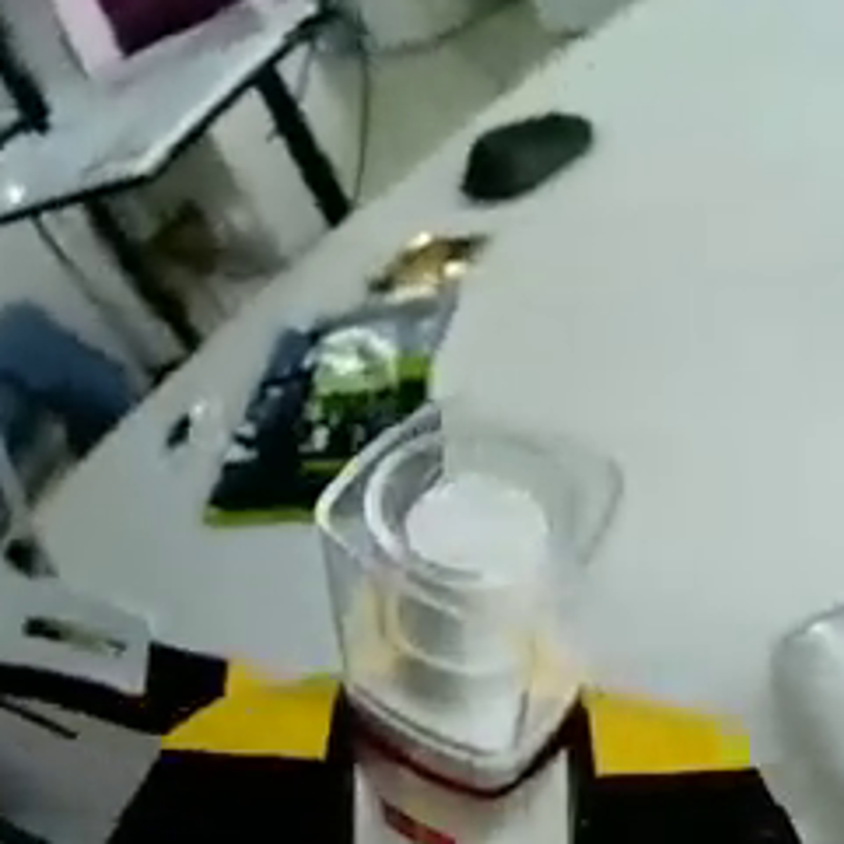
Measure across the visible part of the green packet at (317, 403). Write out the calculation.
Physical size ≈ 17.1 cm
Endpoints: (208, 506), (433, 295)
Size in pixels = √((433 - 208)² + (506 - 295)²) = 308 px
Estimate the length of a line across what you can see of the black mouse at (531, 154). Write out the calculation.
Physical size ≈ 9.6 cm
Endpoints: (464, 177), (594, 134)
Size in pixels = √((594 - 464)² + (177 - 134)²) = 137 px
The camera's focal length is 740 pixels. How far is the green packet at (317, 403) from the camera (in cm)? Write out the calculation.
Distance from the camera = focal length × physical size / size in pixels = 740 × 17.1 / 308 = 41.1 cm
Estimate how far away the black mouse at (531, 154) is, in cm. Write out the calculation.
Distance from the camera = focal length × physical size / size in pixels = 740 × 9.6 / 137 = 51.9 cm
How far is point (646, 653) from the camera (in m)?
0.224
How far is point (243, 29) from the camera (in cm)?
59.4
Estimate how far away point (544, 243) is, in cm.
42.9
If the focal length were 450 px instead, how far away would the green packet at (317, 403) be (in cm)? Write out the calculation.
Distance from the camera = focal length × physical size / size in pixels = 450 × 17.1 / 308 = 25.0 cm
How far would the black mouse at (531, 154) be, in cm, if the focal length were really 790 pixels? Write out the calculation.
Distance from the camera = focal length × physical size / size in pixels = 790 × 9.6 / 137 = 55.4 cm
